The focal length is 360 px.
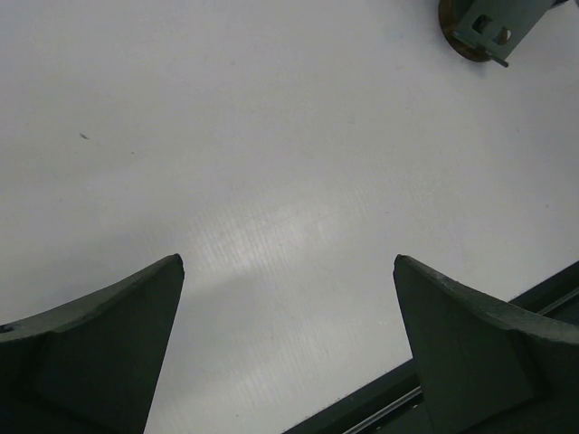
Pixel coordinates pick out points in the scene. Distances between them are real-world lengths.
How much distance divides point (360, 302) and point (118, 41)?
295mm

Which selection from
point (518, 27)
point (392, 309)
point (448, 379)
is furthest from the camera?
point (518, 27)

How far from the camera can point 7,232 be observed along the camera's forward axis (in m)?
0.242

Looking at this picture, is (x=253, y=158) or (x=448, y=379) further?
(x=253, y=158)

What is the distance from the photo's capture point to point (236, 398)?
276 mm

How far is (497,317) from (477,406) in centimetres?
2.2

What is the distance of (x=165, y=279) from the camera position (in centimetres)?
12.9

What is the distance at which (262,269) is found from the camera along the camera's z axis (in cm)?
29.3

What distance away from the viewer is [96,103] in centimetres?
26.8

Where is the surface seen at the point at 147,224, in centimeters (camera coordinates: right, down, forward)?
(-11.0, 0.1, 27.0)

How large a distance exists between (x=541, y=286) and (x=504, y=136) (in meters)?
0.170

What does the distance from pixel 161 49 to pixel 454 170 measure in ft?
0.983

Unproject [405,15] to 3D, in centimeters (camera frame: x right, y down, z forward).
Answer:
(12.0, -21.8, 36.9)

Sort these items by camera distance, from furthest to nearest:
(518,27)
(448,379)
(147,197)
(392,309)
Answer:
(518,27), (392,309), (147,197), (448,379)

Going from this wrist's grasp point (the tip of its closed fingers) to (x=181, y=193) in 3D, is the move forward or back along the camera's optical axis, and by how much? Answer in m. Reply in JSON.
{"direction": "forward", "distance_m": 0.131}

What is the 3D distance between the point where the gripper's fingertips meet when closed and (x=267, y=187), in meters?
0.161

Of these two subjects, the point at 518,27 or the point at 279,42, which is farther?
the point at 518,27

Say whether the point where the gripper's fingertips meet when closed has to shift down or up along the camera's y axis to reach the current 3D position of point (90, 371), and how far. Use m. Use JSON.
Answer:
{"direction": "down", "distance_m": 0.018}

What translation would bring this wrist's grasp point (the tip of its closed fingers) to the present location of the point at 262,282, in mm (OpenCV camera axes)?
(-22, 32, 143)

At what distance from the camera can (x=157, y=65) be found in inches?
11.23

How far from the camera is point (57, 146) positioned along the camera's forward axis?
25.7cm

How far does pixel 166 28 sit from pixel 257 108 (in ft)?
0.319

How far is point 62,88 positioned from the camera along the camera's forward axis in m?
0.262

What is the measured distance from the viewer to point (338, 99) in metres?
0.333

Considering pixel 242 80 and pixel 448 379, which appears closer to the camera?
pixel 448 379

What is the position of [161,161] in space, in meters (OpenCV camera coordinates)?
(-0.102, -0.048, 0.278)
